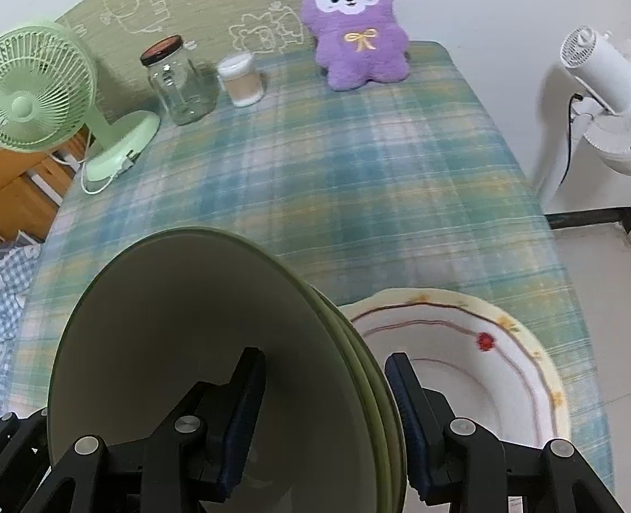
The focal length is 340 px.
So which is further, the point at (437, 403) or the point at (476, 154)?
the point at (476, 154)
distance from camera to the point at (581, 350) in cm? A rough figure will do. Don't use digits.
twenty-one centimetres
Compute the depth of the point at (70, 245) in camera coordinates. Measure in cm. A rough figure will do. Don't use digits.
forty-three centimetres
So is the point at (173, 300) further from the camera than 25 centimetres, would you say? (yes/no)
no
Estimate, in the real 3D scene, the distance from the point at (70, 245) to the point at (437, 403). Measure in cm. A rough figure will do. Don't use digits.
fifty-four centimetres
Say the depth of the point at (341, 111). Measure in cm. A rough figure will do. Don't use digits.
forty-three centimetres
